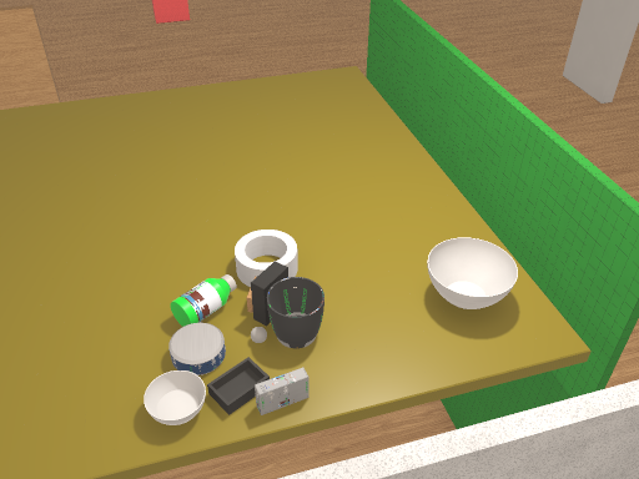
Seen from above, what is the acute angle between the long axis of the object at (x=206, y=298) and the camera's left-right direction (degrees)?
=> 48
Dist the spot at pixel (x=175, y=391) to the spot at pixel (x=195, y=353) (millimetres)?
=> 62
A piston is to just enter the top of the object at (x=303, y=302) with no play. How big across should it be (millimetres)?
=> 85
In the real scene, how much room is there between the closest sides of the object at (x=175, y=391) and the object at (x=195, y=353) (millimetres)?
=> 15
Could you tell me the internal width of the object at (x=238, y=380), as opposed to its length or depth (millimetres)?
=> 42
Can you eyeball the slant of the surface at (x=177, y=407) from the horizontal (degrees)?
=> 0
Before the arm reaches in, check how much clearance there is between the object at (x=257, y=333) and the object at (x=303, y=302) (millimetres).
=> 12
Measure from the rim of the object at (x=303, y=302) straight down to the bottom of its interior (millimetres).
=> 76
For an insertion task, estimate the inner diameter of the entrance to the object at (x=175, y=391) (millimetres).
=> 85
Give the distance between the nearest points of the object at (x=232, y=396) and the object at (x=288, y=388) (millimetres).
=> 14
